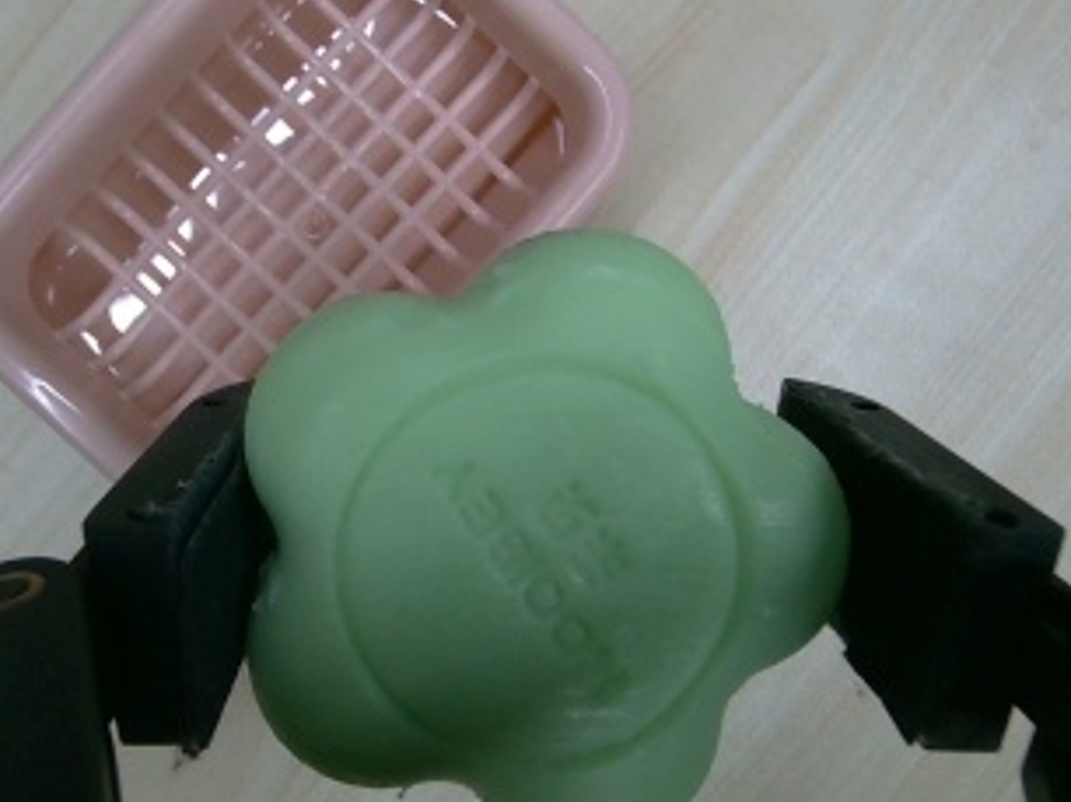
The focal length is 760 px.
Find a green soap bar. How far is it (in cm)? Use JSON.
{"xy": [561, 527], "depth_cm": 7.0}
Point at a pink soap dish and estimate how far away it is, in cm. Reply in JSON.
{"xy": [341, 120], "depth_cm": 16.1}
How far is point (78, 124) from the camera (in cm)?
14.1
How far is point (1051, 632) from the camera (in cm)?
6.7
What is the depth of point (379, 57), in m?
0.161
